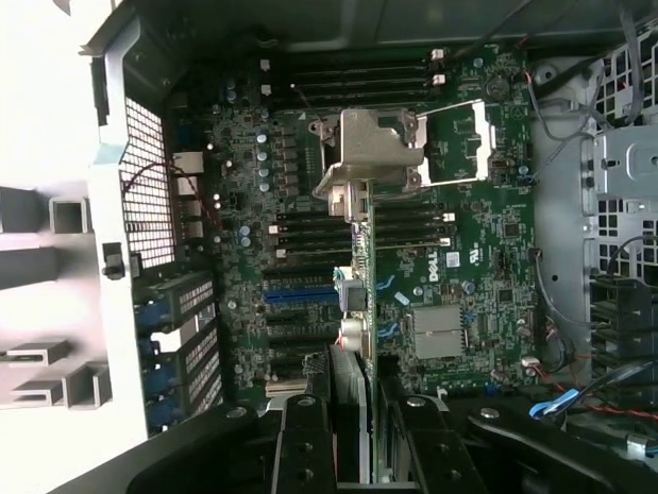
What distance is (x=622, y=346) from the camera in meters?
0.30

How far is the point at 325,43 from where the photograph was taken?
0.35 metres

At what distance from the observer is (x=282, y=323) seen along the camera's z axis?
0.36 m

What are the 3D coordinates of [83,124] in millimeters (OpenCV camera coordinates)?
(-224, -111, 379)

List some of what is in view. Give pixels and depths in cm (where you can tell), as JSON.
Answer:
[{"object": "gpu", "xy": [359, 268]}, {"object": "processor socket", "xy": [417, 179], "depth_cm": 35.8}]

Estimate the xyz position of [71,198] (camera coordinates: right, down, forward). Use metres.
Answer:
(-0.234, -0.044, 0.378)

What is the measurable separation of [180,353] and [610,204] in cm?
37.0

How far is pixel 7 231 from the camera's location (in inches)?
13.55

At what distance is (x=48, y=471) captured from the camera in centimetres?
39.3

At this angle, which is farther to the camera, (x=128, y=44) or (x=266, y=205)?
(x=266, y=205)

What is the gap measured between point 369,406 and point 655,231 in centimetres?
30.5

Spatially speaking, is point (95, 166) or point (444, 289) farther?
point (444, 289)

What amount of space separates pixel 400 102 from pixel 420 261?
139 millimetres

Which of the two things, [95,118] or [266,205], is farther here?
[266,205]

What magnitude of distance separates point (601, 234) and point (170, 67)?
1.258ft

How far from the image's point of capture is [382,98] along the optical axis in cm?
36.0

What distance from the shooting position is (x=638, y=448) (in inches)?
11.94

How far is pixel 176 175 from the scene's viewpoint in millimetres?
333
